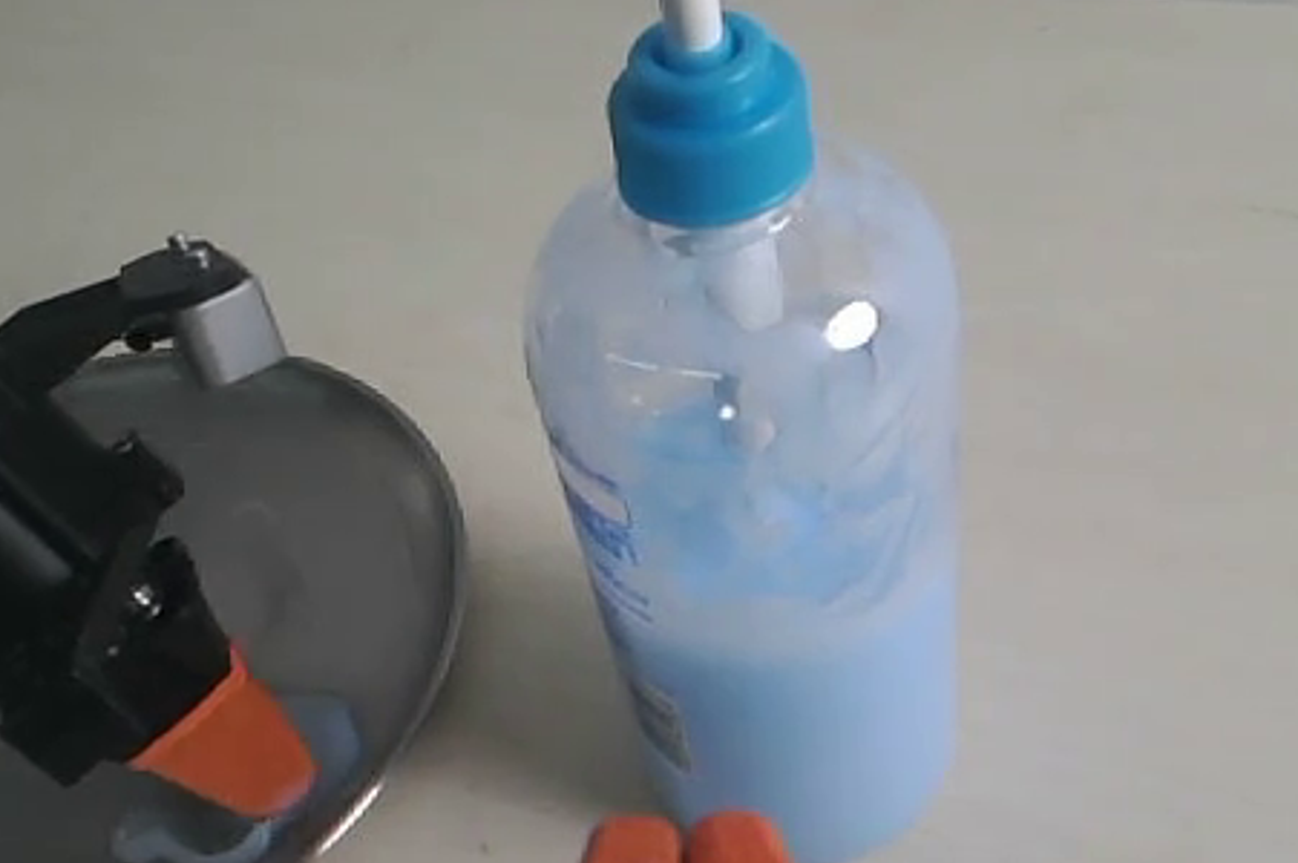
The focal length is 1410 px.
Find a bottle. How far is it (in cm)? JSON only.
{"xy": [755, 533], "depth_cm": 27.3}
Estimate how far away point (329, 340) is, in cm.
55.1
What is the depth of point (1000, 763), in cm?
39.5
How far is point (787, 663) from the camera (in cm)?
30.3
